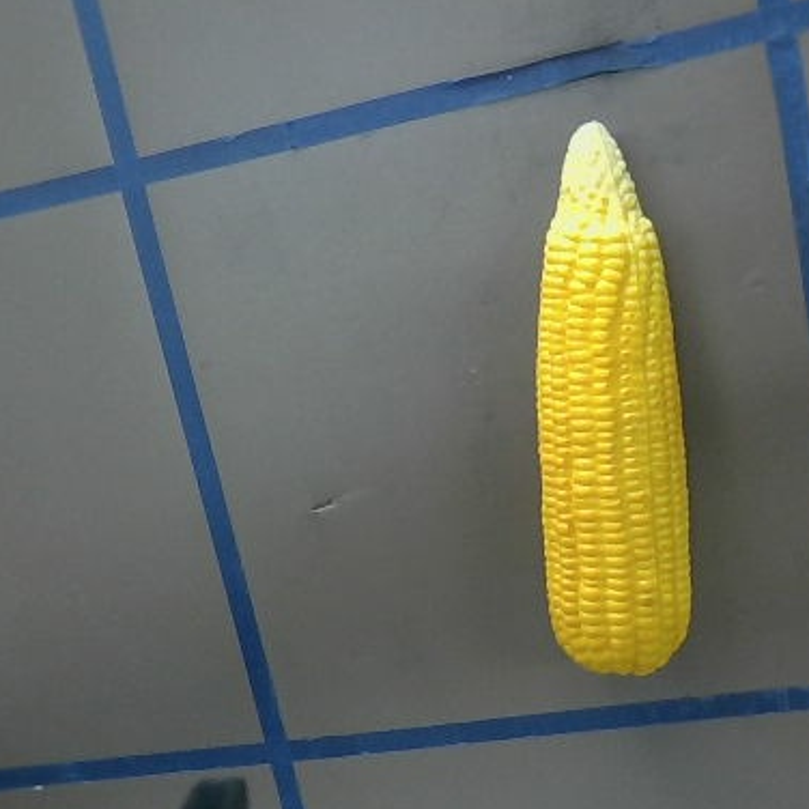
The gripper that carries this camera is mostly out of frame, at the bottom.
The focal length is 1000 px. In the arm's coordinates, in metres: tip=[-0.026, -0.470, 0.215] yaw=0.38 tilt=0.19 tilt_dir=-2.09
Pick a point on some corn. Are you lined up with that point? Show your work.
Corn: pixel (614, 459)
Where the gripper would land: (586, 501)
Offset right in the picture ≈ 0.009 m
Offset up in the picture ≈ 0.015 m
Picture right, in the arm's axes = (cos(yaw), sin(yaw)) = (cos(0.38), sin(0.38)) = (0.929, 0.371)
Picture up, in the arm's axes = (-sin(yaw), cos(yaw)) = (-0.371, 0.929)
Move = offset right × picture right + offset up × picture up = 0.009 × (0.929, 0.371) + 0.015 × (-0.371, 0.929) = (0.003, 0.017) m
Goal = tip + move = (-0.026, -0.470) + (0.003, 0.017) = (-0.023, -0.453) m
Length of the move = √(0.003² + 0.017²) = 0.017 m
Lined up (within 0.02 m)? 0.017 < 0.02, so yes
